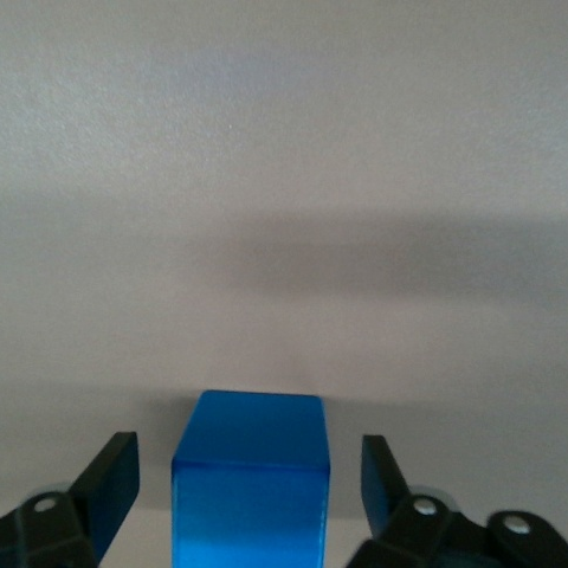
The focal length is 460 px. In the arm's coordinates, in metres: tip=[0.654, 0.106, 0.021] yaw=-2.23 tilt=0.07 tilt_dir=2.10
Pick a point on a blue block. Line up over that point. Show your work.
Blue block: at (249, 479)
Going straight down, the gripper lands at: (254, 452)
Error right in the image ≈ 0.001 m
Error up in the image ≈ 0.006 m (measured parallel to the ground, though from here the point appears below the landing spot)
Image right, in the arm's axes = (cos(yaw), sin(yaw)) = (cos(-2.23), sin(-2.23)) = (-0.612, -0.790)
Image up, in the arm's axes = (-sin(yaw), cos(yaw)) = (0.790, -0.612)
Move = error right · image right + error up · image up = 0.001 · (-0.612, -0.790) + 0.006 · (0.790, -0.612) = (0.004, -0.004) m
New position = tip + move = (0.654, 0.106) + (0.004, -0.004) = (0.658, 0.102) m
Length of the move = √(0.004² + (-0.004)²) = 0.006 m
Lined up before moving (within 0.02 m)? 0.006 < 0.02, so yes
